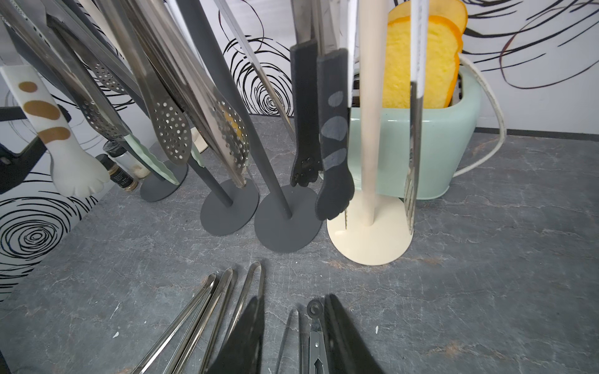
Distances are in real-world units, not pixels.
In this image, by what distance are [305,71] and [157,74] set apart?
0.389ft

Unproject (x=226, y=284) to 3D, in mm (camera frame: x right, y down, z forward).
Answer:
(-118, 160, 366)

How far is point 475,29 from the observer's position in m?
0.34

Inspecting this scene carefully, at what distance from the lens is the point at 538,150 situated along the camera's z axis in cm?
36.0

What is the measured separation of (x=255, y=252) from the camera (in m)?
0.39

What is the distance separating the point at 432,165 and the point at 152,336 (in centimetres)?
50.9

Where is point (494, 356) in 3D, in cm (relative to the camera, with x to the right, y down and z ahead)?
(23.2, 18.2, 24.0)

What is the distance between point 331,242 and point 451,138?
8.75 inches

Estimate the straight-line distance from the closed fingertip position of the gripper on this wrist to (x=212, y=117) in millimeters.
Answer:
128

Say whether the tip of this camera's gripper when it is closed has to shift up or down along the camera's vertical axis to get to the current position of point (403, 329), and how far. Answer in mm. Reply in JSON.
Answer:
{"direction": "down", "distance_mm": 125}

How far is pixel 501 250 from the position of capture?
0.967ft

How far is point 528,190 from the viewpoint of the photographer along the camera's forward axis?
32.9cm

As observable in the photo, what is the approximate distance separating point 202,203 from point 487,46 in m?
0.61

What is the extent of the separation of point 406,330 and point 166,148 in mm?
345

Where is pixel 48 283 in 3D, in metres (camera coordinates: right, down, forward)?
(-0.562, 0.208, 0.479)

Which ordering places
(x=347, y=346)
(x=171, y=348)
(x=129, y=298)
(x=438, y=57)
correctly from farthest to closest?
(x=129, y=298) > (x=171, y=348) > (x=438, y=57) > (x=347, y=346)

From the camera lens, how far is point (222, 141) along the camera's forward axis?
162 mm

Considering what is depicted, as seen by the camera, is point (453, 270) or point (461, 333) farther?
point (453, 270)

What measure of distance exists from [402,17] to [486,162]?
0.29 meters

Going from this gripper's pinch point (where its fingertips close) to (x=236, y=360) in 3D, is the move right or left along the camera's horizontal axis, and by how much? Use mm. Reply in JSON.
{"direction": "left", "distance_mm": 17}

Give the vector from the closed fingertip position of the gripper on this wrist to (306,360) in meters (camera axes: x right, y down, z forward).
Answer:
(0.017, 0.168, 0.186)

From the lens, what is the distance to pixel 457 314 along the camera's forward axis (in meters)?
0.27

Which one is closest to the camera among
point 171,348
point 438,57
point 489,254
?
point 438,57

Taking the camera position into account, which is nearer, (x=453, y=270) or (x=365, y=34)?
(x=365, y=34)

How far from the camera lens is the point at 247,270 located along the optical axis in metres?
0.37

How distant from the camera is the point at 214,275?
37.9 centimetres

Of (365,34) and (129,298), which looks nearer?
(365,34)
